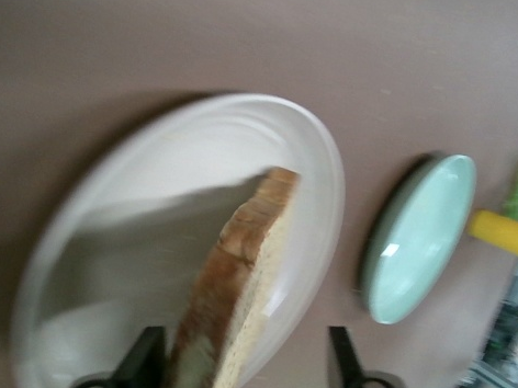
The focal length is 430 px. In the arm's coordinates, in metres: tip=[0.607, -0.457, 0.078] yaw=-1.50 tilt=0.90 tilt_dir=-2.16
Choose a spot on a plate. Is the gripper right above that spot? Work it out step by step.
Plate: at (138, 193)
Where the gripper would land: (139, 251)
Offset right in the image ≈ 0.007 m
Offset up in the image ≈ 0.031 m
Image right, in the arm's axes = (cos(yaw), sin(yaw)) = (cos(-1.50), sin(-1.50)) = (0.071, -0.997)
Image up, in the arm's axes = (-sin(yaw), cos(yaw)) = (0.997, 0.071)
Move = offset right × image right + offset up × image up = 0.007 × (0.071, -0.997) + 0.031 × (0.997, 0.071) = (0.031, -0.005) m
Goal = tip + move = (0.607, -0.457) + (0.031, -0.005) = (0.638, -0.462) m
Length of the move = √(0.031² + (-0.005)²) = 0.031 m
Lined up (within 0.02 m)? 0.031 ≥ 0.02, so no
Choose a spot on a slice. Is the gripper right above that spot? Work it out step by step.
Slice: at (236, 300)
Where the gripper would land: (139, 251)
Offset right in the image ≈ -0.003 m
Offset up in the image ≈ 0.029 m, after correcting for the viewing angle (in raw pixels, the point is below the landing spot)
Image right, in the arm's axes = (cos(yaw), sin(yaw)) = (cos(-1.50), sin(-1.50)) = (0.071, -0.997)
Image up, in the arm's axes = (-sin(yaw), cos(yaw)) = (0.997, 0.071)
Move = offset right × image right + offset up × image up = -0.003 × (0.071, -0.997) + 0.029 × (0.997, 0.071) = (0.029, 0.005) m
Goal = tip + move = (0.607, -0.457) + (0.029, 0.005) = (0.636, -0.452) m
Length of the move = √(0.029² + 0.005²) = 0.029 m
Lined up (within 0.02 m)? 0.029 ≥ 0.02, so no
